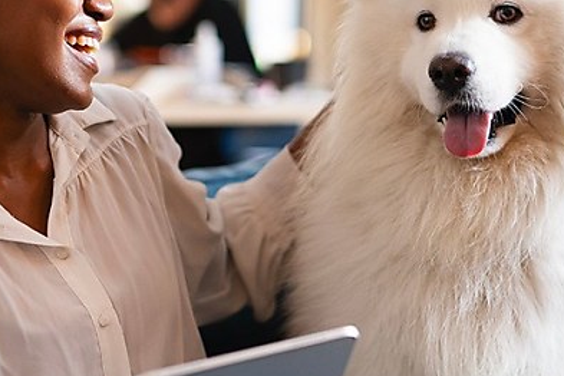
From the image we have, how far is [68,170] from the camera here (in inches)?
72.3

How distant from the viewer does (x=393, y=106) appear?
194cm

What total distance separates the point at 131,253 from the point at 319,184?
0.35 metres

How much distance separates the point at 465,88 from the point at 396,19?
0.71ft

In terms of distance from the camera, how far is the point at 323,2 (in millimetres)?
6846

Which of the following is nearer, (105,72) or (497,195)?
(497,195)

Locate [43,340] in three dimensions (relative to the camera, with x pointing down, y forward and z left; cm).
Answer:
(19, 169, 29)

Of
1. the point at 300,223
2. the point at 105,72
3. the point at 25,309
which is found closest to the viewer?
the point at 25,309

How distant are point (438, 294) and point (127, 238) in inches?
16.8

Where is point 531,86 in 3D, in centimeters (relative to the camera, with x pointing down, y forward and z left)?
(-14, 189, -33)

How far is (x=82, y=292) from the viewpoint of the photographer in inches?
68.6

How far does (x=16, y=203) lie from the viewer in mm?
1806

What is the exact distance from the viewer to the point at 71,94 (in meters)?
1.75

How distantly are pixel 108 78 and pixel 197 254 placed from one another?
4.19 m

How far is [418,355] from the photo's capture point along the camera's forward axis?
187 cm

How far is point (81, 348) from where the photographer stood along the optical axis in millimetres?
1726

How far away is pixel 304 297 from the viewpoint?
6.57ft

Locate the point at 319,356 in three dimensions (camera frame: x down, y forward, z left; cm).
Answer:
(18, 145, -4)

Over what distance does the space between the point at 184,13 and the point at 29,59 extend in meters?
5.42

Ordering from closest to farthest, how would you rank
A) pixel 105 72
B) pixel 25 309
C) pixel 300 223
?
pixel 25 309 → pixel 300 223 → pixel 105 72

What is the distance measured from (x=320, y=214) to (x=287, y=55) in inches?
300

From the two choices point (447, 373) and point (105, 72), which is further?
point (105, 72)
